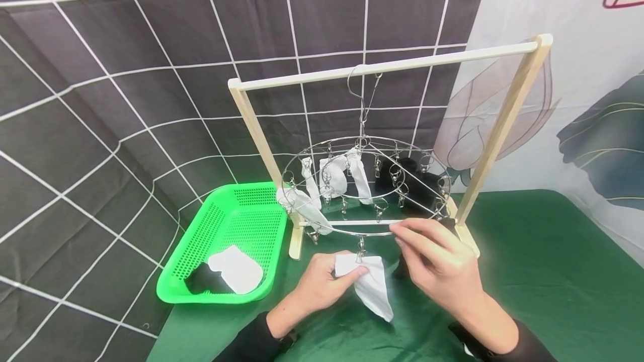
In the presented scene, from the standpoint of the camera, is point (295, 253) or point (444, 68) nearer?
point (444, 68)

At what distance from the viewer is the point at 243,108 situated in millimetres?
385

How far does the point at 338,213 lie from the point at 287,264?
22.2 cm

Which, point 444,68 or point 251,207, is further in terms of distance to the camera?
point 251,207

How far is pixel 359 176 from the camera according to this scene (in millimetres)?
629

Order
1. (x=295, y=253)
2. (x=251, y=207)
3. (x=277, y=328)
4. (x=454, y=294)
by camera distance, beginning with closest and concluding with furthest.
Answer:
(x=454, y=294)
(x=277, y=328)
(x=295, y=253)
(x=251, y=207)

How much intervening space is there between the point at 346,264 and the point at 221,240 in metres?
0.43

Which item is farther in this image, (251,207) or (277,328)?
(251,207)

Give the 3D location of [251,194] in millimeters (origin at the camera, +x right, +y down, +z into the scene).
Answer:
(-217, 46, 764)

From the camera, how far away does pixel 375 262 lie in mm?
373

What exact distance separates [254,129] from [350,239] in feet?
1.34

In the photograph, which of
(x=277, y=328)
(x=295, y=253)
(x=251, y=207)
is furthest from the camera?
(x=251, y=207)

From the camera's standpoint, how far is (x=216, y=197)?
2.289ft

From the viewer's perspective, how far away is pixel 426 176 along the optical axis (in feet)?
1.76

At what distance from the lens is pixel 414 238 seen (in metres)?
0.31

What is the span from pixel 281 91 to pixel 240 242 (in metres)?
0.48

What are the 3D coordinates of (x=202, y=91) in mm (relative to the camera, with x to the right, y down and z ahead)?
(-250, -216, 506)

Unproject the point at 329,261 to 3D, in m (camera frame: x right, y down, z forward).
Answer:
(0.017, 0.142, 0.379)

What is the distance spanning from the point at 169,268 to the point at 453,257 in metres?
0.57

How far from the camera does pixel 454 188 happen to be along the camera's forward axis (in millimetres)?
657

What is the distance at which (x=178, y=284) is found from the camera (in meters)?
0.53

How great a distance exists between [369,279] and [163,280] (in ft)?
1.42

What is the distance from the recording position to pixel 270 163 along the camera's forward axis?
0.48m
